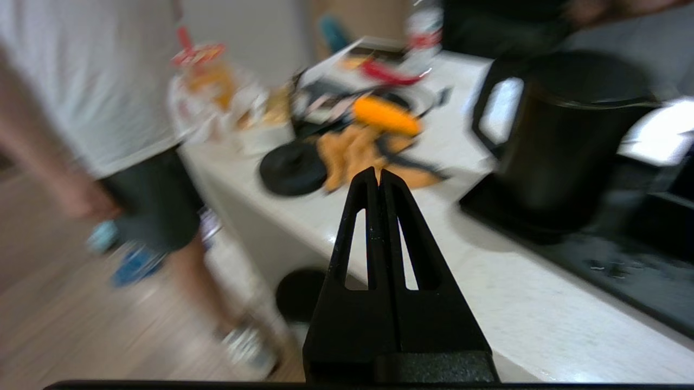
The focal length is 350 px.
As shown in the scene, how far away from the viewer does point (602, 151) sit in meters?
0.379

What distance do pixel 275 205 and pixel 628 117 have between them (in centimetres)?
44.8

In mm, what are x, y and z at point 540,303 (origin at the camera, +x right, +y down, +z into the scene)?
(223, 120, 404)

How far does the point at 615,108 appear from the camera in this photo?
1.115ft

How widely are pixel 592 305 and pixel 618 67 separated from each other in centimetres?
26.1

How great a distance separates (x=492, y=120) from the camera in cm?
63.4

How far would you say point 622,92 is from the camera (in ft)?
1.132

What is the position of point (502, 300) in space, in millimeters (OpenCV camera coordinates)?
(182, 119, 412)

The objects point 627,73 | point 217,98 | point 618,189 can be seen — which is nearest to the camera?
point 627,73

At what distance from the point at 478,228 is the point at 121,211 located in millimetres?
667

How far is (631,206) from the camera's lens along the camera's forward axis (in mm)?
448

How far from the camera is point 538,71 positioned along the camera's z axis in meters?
0.390

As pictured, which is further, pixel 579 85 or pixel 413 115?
pixel 413 115

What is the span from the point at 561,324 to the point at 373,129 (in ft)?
1.296

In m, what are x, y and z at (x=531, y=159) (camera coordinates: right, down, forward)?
(0.220, -0.049, 0.420)

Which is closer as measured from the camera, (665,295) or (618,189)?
(665,295)

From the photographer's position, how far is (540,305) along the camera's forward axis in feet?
1.319

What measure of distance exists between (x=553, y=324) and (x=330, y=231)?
0.948 ft

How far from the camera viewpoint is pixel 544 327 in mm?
386

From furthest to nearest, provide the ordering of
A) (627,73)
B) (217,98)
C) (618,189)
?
(217,98)
(618,189)
(627,73)

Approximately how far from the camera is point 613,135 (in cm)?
36.4

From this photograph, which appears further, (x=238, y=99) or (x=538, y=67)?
(x=238, y=99)

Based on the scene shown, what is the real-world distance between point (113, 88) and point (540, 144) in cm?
64.4
